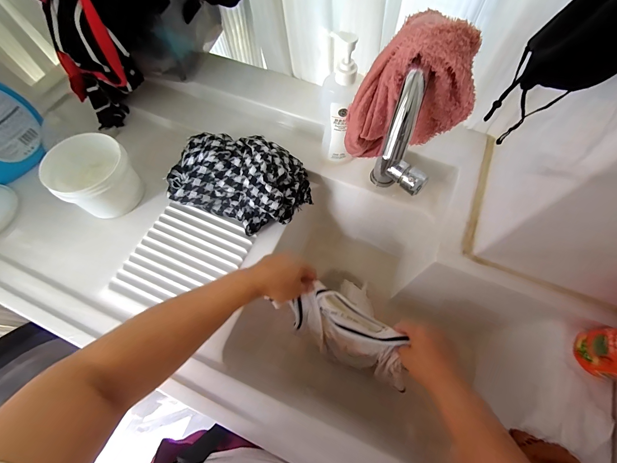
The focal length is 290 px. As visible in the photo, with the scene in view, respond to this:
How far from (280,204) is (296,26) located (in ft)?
1.021

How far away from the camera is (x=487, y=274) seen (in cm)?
48.8

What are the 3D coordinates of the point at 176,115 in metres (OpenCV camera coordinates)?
(-0.290, -0.257, 0.658)

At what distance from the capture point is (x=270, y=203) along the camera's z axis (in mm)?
492

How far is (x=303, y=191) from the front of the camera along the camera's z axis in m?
0.555

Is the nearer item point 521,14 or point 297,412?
point 521,14

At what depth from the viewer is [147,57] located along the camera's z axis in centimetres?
56.6

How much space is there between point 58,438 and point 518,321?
0.598m

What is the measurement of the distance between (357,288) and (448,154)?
32.2cm

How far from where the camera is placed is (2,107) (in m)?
0.533

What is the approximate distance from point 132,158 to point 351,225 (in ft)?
1.498

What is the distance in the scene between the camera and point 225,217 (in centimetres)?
55.0

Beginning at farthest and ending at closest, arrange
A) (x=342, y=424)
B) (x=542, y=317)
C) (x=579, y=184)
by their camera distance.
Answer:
(x=342, y=424) → (x=542, y=317) → (x=579, y=184)

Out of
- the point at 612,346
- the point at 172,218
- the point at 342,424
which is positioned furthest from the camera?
the point at 172,218

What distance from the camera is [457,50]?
24.2 centimetres

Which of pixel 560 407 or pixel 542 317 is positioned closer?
pixel 560 407

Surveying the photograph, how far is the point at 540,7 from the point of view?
357mm

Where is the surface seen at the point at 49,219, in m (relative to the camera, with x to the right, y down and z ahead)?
(-0.515, -0.023, 0.599)

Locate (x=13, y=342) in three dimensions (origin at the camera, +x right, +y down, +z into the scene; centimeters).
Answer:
(-76.4, 28.9, 78.3)

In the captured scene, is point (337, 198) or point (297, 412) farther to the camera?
point (337, 198)

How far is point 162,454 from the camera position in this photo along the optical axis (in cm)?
44.8

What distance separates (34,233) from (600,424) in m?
0.963

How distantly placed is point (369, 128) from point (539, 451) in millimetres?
447
